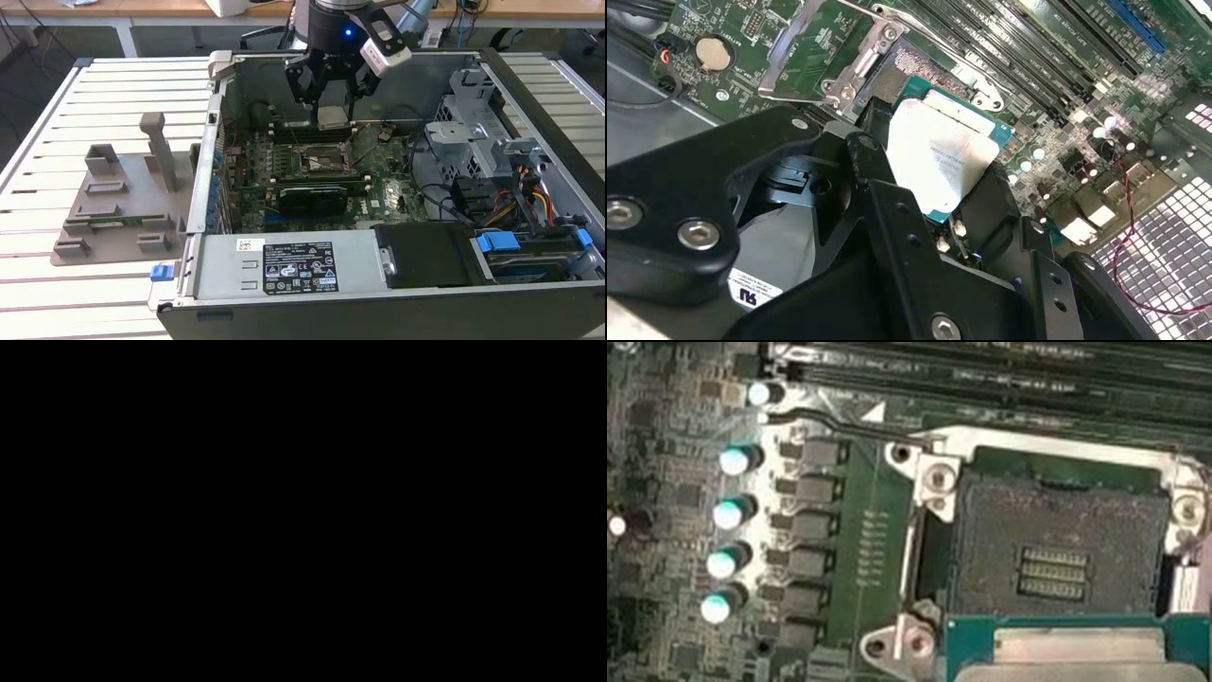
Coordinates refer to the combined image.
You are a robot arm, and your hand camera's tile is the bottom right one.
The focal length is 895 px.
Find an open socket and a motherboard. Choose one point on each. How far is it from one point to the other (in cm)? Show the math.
Open socket: pixel (1053, 554), depth: about 25.2 cm
Motherboard: pixel (650, 512), depth: about 25.5 cm
Difference across the image: about 11.6 cm
Depth difference = 25.5 - 25.2 = 0.3 cm
Distance = sqrt(difference across the image^2 + depth difference^2) = sqrt(11.6^2 + 0.3^2) = 11.6 cm
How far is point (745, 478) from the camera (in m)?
0.26
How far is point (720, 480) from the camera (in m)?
0.26
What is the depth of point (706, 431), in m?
0.26
